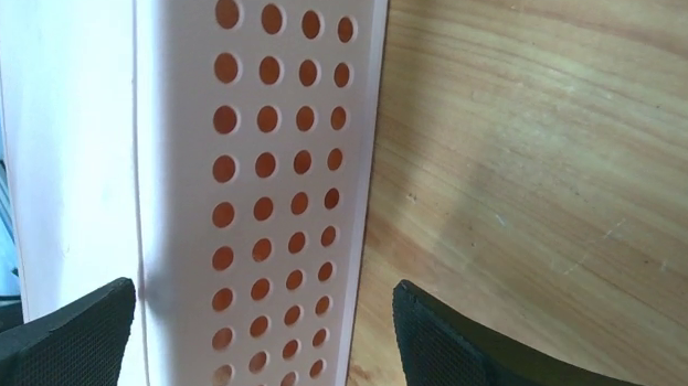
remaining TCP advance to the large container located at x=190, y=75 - 0.031 m.
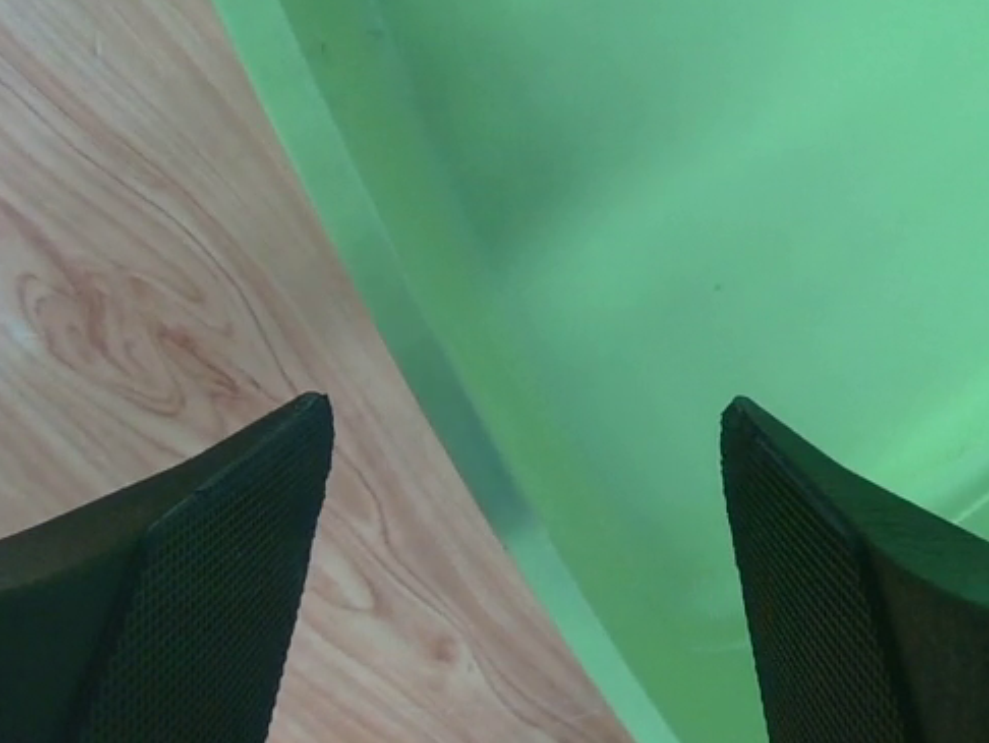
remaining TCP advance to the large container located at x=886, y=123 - 0.130 m.
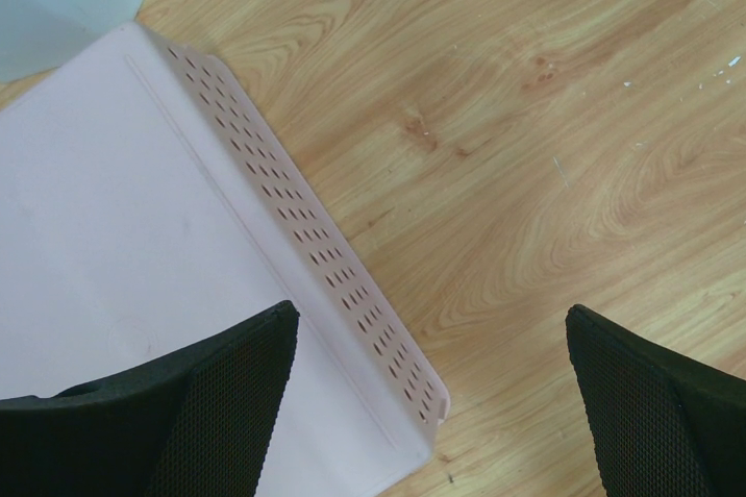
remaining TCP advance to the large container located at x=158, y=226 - 0.068 m.
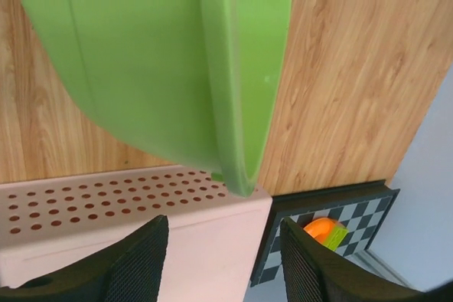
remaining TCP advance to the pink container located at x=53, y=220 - 0.075 m.
